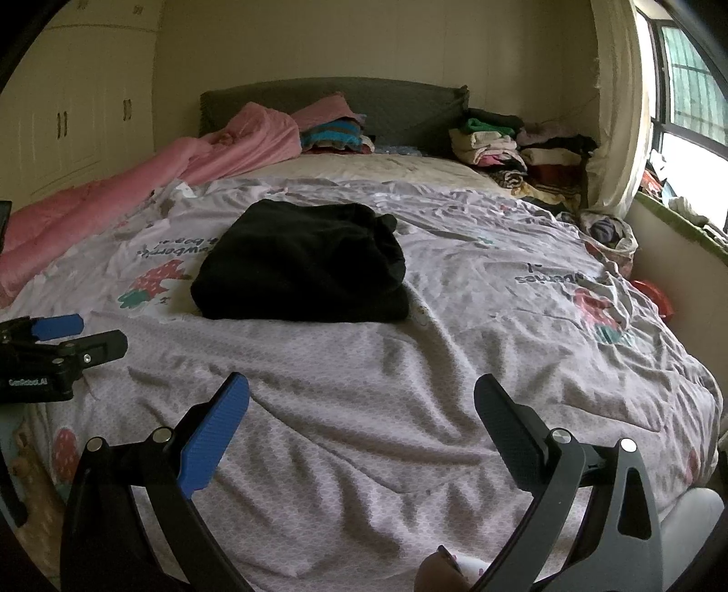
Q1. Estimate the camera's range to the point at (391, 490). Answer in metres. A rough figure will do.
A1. Estimated at 0.13 metres.

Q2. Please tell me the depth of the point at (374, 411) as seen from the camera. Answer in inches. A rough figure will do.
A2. 6 inches from the camera.

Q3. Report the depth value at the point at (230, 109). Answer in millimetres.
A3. Depth: 1656 millimetres.

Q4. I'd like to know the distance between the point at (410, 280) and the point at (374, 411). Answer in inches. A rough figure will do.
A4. Close to 7 inches.

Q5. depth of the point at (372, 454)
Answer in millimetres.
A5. I'd estimate 146 millimetres.

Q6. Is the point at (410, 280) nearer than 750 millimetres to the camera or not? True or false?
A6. True

